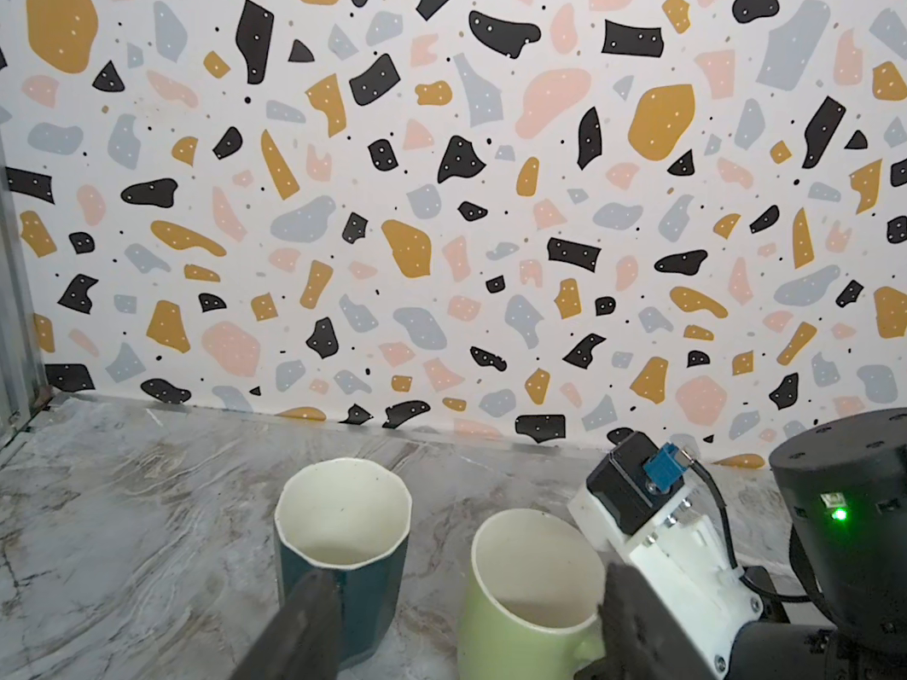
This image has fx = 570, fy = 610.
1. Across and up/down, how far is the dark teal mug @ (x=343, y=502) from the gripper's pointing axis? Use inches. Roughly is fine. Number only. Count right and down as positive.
[-3, 9]
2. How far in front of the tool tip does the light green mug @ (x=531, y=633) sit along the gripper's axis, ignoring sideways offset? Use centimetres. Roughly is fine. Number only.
14
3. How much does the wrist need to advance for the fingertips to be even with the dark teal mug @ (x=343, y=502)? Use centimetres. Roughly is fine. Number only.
23
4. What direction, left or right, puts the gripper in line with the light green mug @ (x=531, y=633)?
right
